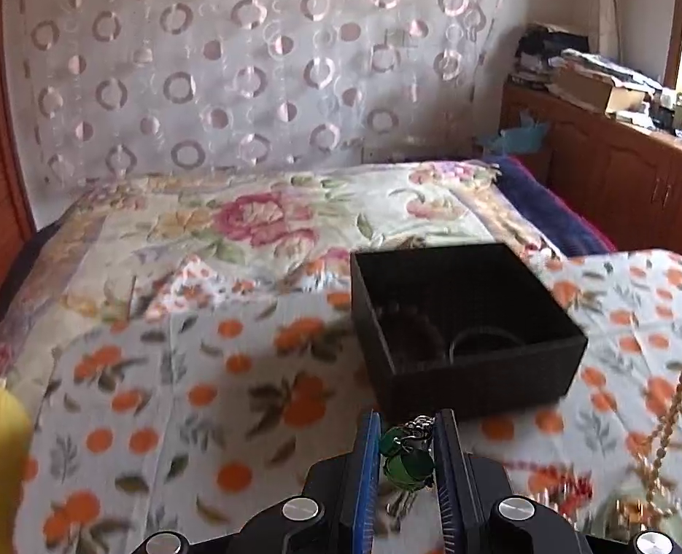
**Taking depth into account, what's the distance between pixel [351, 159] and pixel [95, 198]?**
about 1.30 meters

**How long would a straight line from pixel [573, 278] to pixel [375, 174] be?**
about 1.04 meters

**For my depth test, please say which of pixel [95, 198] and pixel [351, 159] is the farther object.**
pixel [351, 159]

